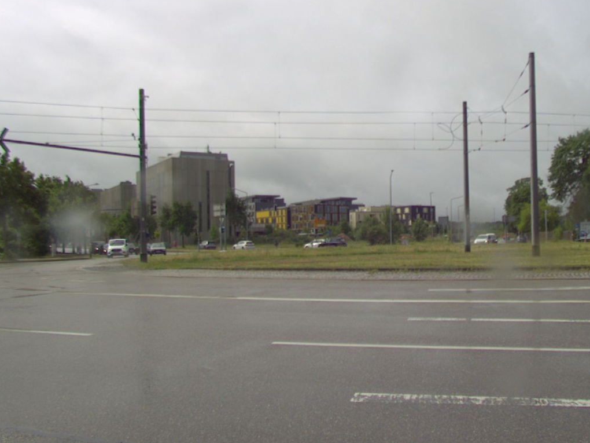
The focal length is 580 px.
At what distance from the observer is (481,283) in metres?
14.2

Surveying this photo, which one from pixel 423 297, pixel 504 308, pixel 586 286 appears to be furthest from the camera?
pixel 586 286

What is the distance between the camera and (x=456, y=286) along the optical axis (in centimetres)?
1341

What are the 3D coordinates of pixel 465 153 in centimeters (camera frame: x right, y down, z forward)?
(1002, -386, 3293)

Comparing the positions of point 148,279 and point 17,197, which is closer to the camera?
point 148,279

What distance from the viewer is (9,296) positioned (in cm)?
1600

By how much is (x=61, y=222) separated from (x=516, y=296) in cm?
7564

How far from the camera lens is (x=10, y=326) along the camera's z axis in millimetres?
10143

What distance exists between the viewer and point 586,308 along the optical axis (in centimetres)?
948

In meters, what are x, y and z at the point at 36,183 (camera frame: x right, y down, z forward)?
(-24.47, -3.52, 58.37)

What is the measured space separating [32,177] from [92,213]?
27.3 m

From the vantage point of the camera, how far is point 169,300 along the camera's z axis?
12868mm

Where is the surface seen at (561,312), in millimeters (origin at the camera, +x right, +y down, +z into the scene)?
(4406, 1455, 9104)

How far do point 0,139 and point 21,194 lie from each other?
28380mm

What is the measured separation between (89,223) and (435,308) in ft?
257

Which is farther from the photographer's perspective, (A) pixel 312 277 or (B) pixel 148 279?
(B) pixel 148 279

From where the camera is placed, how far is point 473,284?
14058 mm

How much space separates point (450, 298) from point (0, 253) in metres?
66.8

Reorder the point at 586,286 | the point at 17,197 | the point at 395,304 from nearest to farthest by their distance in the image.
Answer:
the point at 395,304
the point at 586,286
the point at 17,197

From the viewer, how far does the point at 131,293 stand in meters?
15.1

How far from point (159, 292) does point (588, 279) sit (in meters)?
10.8

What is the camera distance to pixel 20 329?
9.62 meters
